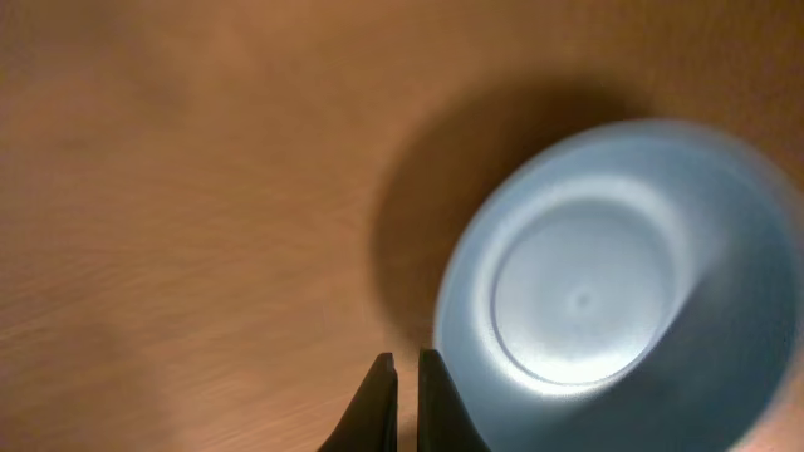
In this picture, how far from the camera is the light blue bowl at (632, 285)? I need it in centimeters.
25.4

